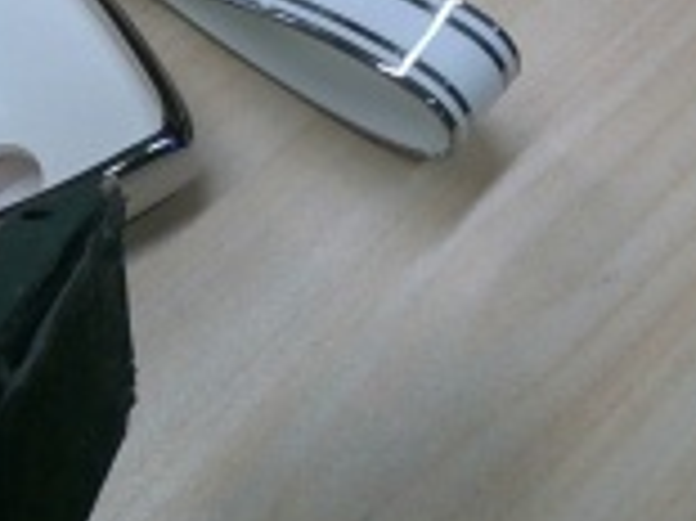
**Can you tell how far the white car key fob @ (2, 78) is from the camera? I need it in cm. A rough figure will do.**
14cm

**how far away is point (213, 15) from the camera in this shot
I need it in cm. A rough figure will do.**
16cm

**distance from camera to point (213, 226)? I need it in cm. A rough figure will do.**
15cm

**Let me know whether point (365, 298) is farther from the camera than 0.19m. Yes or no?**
No

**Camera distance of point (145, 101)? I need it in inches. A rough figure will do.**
6in

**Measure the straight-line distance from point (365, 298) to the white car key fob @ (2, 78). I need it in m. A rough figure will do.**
0.06m

